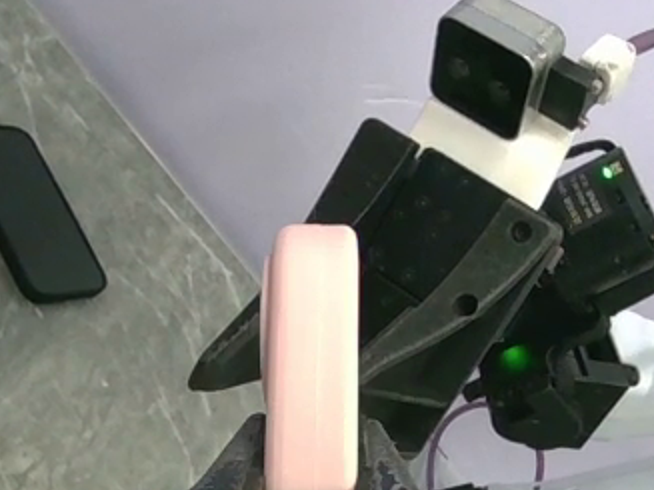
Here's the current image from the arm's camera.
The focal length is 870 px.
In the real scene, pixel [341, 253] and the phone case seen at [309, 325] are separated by 1.1 cm, point to point.
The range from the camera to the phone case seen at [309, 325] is 11.1 cm.
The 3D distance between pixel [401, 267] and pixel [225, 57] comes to 57.6 cm.
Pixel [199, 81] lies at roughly 86.9 cm from the camera.
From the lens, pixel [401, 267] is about 32.5 cm away.
